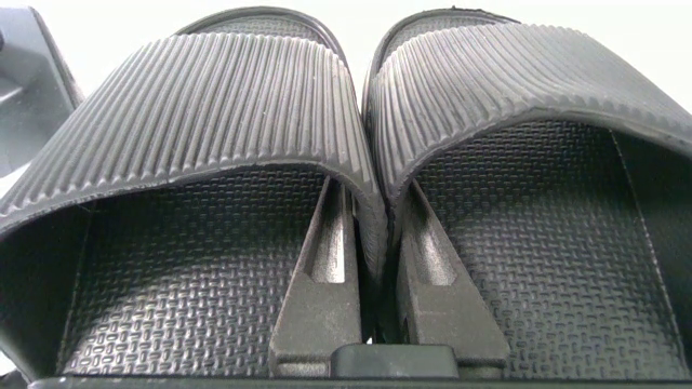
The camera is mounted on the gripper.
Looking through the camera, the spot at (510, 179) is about 13 cm away.
